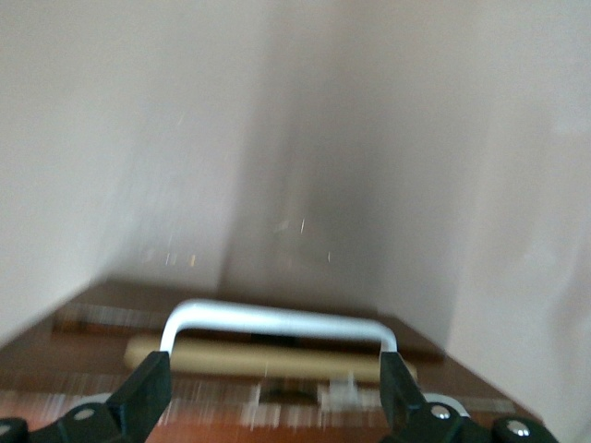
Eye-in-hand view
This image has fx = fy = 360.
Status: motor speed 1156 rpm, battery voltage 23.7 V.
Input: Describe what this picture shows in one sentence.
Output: A motion-blurred view from a robot gripper shows a white bar-shaped handle between two black gripper parts, with a tan rod-like object on a brown surface and pale walls behind.
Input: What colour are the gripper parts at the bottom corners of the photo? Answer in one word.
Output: Black
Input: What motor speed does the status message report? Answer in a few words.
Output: 1156 rpm
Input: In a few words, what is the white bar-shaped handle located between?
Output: The two dark gripper parts
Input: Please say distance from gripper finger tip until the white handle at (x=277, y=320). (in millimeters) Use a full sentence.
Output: From the end effector fingertips to the white handle at (x=277, y=320) it is 79 mm.
